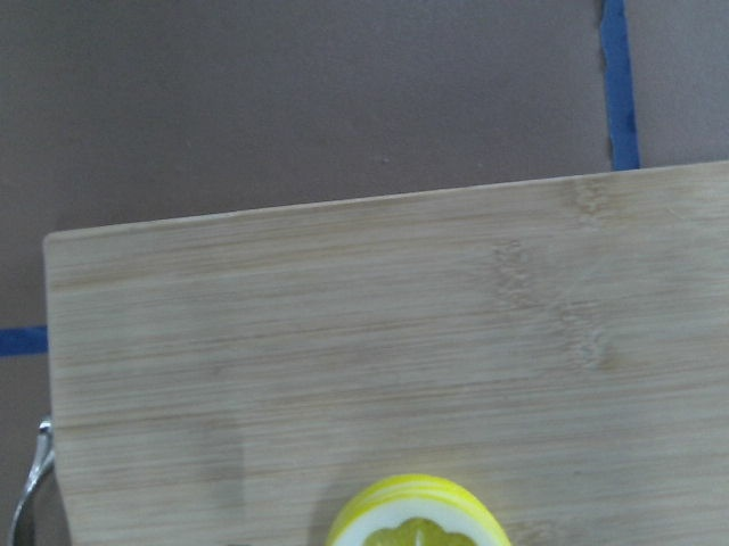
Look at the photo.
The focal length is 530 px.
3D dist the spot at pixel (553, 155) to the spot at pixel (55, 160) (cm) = 19
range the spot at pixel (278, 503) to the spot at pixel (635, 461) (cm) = 12
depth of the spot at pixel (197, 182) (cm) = 20
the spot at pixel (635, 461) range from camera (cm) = 18
